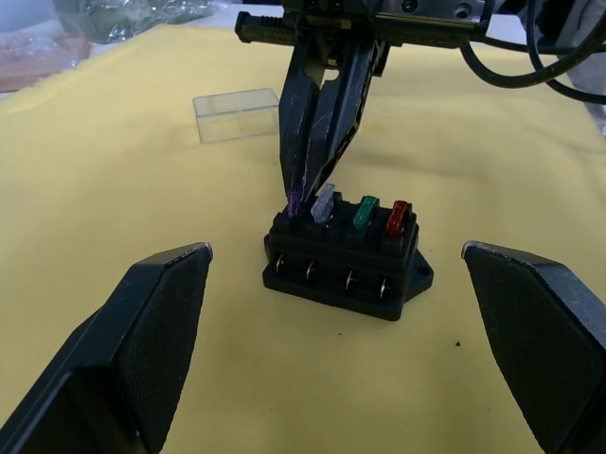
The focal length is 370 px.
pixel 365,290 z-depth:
17.3 centimeters
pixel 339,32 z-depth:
15.6 centimeters
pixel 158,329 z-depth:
6.9 centimeters
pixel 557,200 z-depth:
22.5 centimeters
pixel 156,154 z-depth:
28.8 centimeters
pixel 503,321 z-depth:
8.4 centimeters
